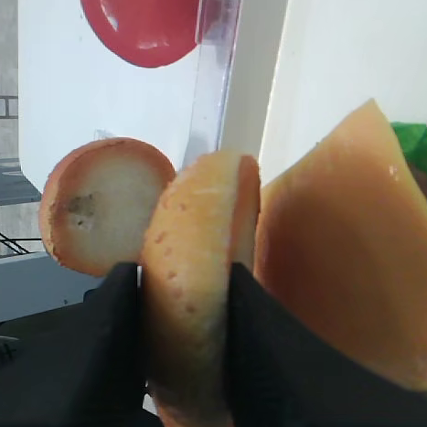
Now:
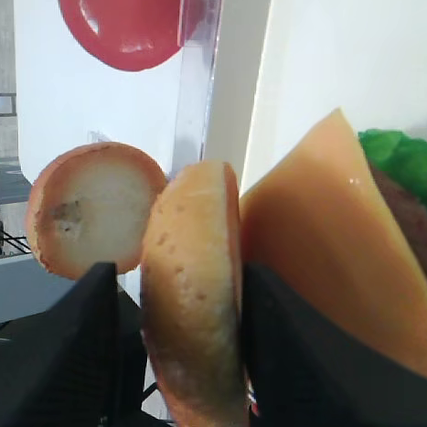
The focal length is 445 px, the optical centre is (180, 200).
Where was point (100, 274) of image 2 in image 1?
on the gripper
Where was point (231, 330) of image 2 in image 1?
moved
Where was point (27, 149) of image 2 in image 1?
[29, 148]
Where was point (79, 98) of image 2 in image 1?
[85, 96]
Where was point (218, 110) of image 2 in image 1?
[235, 105]
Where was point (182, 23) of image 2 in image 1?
[200, 21]
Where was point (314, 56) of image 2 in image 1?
[333, 53]
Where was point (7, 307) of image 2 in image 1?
[2, 308]
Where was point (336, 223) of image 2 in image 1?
[366, 210]
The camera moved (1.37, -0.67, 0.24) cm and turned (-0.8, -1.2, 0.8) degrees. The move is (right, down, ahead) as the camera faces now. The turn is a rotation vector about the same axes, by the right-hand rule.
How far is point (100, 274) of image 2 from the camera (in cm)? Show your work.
In image 1: it moves with the camera, so can't triangulate
Depth ≈ 10.8 cm
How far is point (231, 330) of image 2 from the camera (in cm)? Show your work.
In image 1: it moved, so can't triangulate
Depth ≈ 10.7 cm
